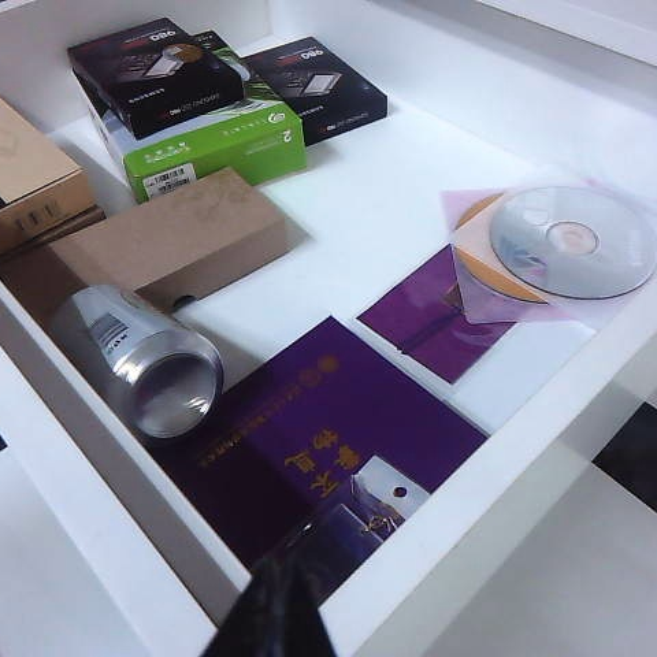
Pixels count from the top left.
| width of the disc @ (572, 242) in scene | 4 inches |
| shallower of the green-edged box @ (253, 136) and the purple booklet @ (284, 438) | The purple booklet |
| depth to the disc @ (572, 242) | 18 inches |
